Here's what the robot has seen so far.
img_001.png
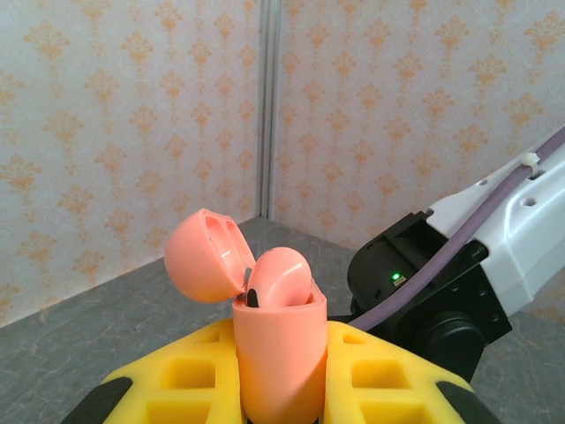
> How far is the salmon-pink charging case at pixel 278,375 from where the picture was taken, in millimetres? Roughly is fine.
Around 72 millimeters.
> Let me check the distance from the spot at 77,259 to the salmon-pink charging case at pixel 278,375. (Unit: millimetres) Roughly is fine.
Around 659 millimeters.
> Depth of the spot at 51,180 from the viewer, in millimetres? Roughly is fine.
Around 556 millimeters.
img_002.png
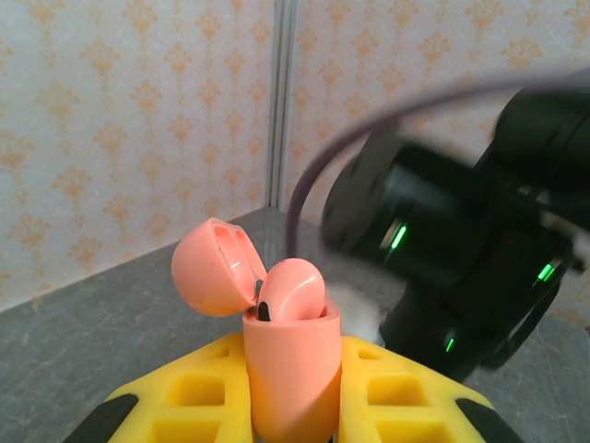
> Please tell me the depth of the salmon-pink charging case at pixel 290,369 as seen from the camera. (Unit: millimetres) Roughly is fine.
Around 70 millimeters.
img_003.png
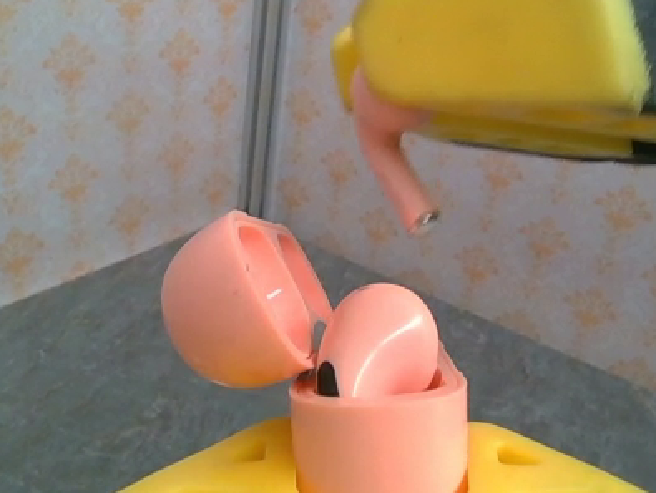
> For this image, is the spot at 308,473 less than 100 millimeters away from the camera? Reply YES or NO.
YES.
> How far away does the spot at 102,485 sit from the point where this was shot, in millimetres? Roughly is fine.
Around 479 millimeters.
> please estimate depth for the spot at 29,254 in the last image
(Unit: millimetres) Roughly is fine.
Around 696 millimeters.
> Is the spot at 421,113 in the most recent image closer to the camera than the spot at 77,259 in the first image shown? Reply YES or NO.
YES.
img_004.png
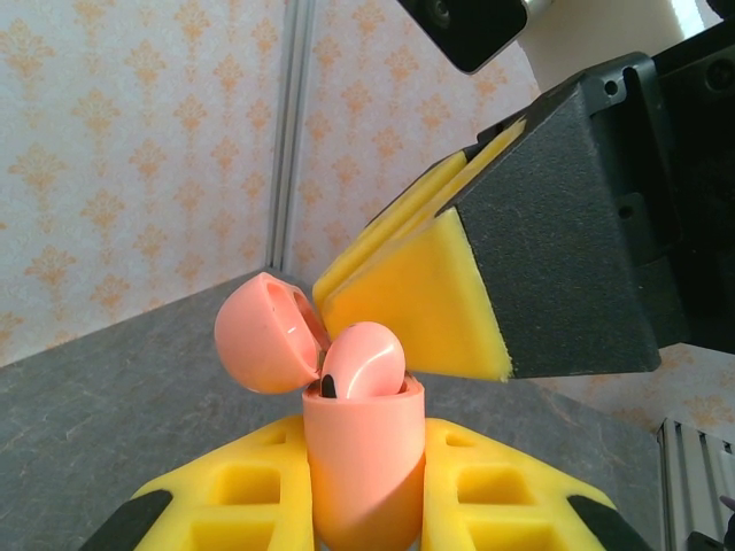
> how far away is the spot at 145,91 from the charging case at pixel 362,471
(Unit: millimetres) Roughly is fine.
Around 662 millimeters.
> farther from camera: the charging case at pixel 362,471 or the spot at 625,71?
The spot at 625,71.
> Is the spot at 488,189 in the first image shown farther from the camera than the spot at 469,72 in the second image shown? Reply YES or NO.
NO.
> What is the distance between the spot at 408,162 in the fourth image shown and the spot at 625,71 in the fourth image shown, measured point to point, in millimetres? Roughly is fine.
Around 677 millimeters.
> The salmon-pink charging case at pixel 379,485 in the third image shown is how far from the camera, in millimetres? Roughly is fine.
Around 71 millimeters.
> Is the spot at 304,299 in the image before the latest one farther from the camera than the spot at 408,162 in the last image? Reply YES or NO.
NO.
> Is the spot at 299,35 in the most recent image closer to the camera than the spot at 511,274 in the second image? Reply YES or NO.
NO.
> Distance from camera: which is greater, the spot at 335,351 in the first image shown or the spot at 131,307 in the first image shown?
The spot at 131,307 in the first image shown.
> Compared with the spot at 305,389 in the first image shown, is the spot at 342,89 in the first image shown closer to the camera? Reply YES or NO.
NO.
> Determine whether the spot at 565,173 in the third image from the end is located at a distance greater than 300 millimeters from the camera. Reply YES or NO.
NO.
